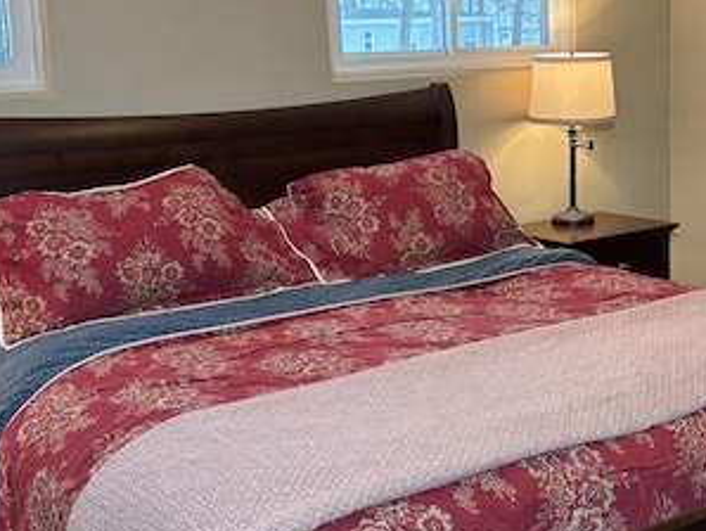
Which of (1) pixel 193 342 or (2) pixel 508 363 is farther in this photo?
(1) pixel 193 342

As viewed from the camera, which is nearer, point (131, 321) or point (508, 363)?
point (508, 363)

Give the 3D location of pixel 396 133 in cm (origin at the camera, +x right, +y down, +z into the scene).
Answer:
(16, -48, 403)

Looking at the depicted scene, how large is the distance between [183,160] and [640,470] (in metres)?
2.06

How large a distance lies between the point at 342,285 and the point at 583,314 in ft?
2.47

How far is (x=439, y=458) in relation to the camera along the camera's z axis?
1875 millimetres

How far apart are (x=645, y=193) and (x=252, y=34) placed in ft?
6.57

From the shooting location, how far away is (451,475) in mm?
1846

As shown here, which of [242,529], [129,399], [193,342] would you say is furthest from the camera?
[193,342]

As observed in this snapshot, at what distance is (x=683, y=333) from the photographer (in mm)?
2539

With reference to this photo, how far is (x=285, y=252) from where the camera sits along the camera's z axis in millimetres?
3376

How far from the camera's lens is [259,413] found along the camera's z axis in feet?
7.01

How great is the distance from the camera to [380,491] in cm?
179

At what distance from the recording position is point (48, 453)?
232 cm

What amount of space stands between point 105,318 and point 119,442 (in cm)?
85

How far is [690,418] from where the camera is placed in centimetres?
213

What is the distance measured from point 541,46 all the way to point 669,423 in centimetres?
269

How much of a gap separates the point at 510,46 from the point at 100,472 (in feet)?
9.48

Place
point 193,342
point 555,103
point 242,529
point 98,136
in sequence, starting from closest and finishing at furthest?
point 242,529
point 193,342
point 98,136
point 555,103

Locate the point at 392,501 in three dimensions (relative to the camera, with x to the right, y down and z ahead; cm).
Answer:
(7, 38, 180)

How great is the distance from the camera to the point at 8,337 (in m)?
2.85

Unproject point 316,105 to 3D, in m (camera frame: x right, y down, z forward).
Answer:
(-0.13, -0.57, 3.90)

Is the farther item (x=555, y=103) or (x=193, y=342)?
(x=555, y=103)
